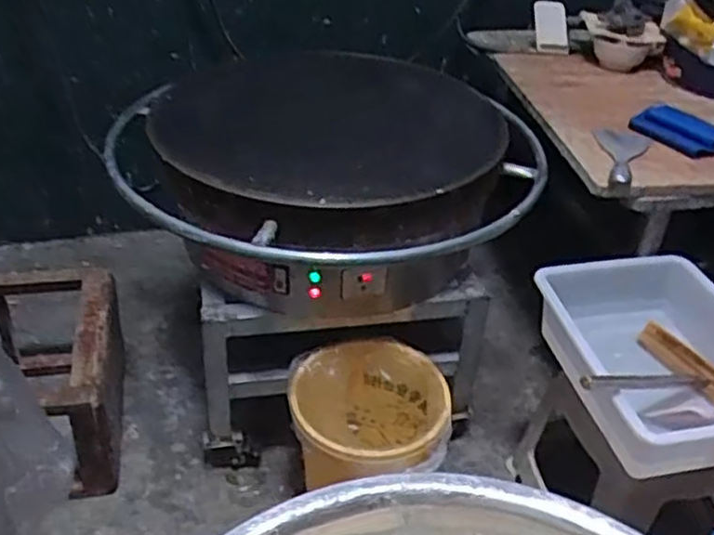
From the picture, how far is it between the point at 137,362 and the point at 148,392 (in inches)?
4.18

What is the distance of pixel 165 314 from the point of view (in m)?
1.729

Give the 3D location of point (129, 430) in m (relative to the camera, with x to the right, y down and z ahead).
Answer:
(-0.435, 0.313, 1.415)

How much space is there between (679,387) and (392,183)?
51.0 cm

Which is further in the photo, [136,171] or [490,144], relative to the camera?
[136,171]

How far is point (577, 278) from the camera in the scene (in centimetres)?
116.7

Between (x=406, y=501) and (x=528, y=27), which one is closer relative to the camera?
(x=406, y=501)

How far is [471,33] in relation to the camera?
5.204ft

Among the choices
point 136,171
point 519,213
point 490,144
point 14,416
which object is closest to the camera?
point 14,416

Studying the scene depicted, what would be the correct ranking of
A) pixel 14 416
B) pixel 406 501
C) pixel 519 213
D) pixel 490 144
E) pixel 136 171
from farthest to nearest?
pixel 136 171 > pixel 490 144 > pixel 519 213 > pixel 14 416 > pixel 406 501

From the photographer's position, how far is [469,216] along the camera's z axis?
3.649 feet

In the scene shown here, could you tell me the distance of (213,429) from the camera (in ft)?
4.206

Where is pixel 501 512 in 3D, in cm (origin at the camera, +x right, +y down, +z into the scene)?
(13.2, 22.3, 66.3)

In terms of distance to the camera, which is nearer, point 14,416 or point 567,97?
point 14,416

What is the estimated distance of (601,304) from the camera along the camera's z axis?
1.190m

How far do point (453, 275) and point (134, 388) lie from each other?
733mm

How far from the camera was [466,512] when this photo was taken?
0.669 meters

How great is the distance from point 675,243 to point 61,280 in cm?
113.2

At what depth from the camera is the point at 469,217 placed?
1116 mm

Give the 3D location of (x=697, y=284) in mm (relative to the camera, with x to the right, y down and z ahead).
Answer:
(566, 29, 1203)

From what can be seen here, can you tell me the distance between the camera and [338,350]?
122.3 centimetres

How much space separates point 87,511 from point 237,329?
0.416m

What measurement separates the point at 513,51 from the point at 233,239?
854mm
